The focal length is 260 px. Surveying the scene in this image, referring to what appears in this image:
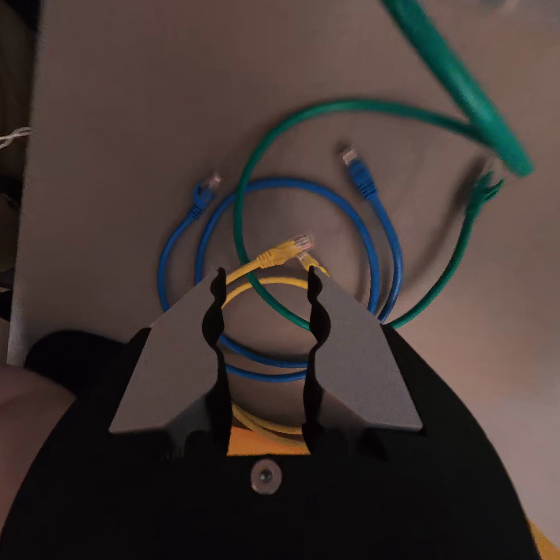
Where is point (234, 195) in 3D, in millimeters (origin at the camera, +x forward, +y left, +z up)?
(207, 36, 64)

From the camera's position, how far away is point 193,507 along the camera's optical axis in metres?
0.044

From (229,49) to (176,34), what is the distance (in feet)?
0.133

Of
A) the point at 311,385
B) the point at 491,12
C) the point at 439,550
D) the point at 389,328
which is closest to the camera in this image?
the point at 439,550

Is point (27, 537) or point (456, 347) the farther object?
point (456, 347)

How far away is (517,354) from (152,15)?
38.0cm

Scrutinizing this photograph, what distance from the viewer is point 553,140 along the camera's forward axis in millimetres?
196

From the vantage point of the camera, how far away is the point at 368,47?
193mm

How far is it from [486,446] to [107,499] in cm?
7.9

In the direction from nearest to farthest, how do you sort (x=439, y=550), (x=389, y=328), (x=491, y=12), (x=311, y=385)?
(x=439, y=550), (x=311, y=385), (x=389, y=328), (x=491, y=12)

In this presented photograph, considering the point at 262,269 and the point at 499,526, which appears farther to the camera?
the point at 262,269

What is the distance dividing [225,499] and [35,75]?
31.1 centimetres

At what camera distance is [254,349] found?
231 millimetres

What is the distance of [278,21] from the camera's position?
193 mm

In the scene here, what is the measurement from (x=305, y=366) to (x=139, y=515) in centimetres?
18.9

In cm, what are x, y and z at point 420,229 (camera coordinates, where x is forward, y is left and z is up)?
(20.9, -10.7, 3.8)

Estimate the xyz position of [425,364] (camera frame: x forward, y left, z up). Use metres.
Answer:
(0.079, -0.043, -0.026)

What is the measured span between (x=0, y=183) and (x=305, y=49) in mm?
315

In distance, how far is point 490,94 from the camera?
0.194 m

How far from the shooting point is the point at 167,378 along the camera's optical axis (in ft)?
0.237

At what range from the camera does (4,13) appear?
0.257 meters

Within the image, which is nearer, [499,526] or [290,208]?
[499,526]

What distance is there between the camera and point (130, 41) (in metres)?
0.199
